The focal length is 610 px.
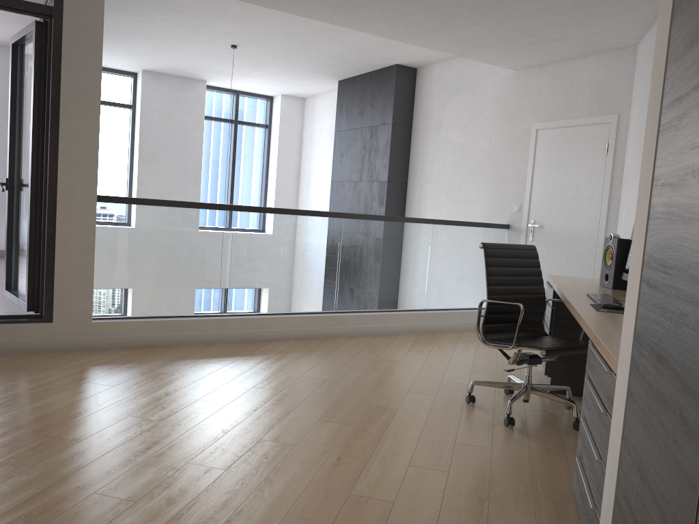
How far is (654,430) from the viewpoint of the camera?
1.30 meters

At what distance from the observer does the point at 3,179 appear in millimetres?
8403

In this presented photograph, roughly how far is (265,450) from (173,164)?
757 cm

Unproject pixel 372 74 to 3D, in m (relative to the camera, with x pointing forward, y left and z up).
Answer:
(8.12, -0.31, 2.52)

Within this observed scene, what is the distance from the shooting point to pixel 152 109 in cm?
930

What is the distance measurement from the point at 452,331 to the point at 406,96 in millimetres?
3325

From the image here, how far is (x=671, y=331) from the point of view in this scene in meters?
1.26

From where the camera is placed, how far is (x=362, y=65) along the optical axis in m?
7.84

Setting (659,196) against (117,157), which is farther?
(117,157)

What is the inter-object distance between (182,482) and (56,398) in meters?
1.27

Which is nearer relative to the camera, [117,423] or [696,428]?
[696,428]

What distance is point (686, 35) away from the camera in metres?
1.36

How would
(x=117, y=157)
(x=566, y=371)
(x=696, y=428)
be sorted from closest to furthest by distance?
(x=696, y=428) < (x=566, y=371) < (x=117, y=157)

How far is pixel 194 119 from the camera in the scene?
965cm

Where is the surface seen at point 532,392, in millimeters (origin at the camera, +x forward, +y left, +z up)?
(3606, -1088, -779)

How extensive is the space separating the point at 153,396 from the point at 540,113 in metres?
4.57

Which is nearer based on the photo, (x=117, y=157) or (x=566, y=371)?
(x=566, y=371)

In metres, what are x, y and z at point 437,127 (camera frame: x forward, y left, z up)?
(7.41, -1.08, 1.64)

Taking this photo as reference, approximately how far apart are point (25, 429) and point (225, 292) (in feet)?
7.15

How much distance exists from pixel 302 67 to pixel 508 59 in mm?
3285

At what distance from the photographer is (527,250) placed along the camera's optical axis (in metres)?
3.84

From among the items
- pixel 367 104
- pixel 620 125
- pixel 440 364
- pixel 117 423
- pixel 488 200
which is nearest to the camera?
pixel 117 423

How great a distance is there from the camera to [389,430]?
315 cm
